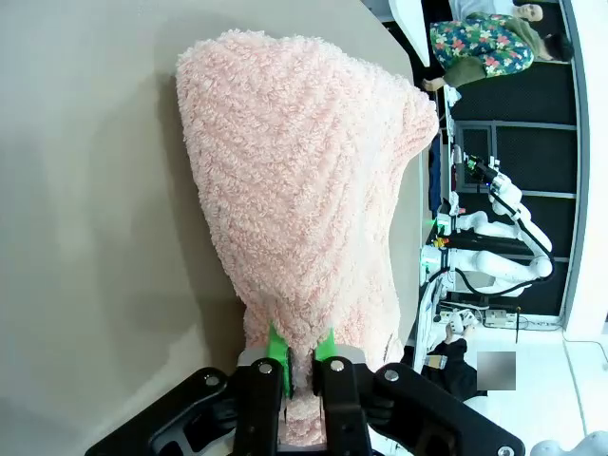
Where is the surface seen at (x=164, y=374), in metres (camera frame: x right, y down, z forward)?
(-0.059, 0.060, 0.131)

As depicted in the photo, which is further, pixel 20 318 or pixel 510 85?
pixel 510 85

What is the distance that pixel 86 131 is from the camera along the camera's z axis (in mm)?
95

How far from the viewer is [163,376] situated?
130 millimetres

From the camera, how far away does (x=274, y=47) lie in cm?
11.4

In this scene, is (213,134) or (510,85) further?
(510,85)

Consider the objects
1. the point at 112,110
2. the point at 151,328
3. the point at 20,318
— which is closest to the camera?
the point at 20,318

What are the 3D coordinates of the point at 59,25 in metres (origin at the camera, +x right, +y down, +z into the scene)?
(-0.079, -0.068, 0.077)

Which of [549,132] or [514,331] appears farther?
[514,331]

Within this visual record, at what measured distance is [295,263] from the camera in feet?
0.39

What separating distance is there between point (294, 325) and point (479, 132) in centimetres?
458.4

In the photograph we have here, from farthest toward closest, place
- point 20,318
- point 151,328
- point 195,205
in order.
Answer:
point 195,205 > point 151,328 > point 20,318

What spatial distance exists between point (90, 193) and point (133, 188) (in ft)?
0.06

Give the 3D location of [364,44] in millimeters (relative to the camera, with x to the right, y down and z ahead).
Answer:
(71, -217, 351)

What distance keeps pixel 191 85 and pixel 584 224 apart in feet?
15.72

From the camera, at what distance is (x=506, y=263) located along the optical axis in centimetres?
158.1

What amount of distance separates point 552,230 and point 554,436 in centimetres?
263.4

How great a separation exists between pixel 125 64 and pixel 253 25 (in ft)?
0.31

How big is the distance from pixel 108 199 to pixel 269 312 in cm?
7.1

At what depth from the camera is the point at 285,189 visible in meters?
0.12

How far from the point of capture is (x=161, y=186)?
0.418ft

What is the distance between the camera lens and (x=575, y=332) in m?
3.55

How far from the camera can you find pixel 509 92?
138.47 inches
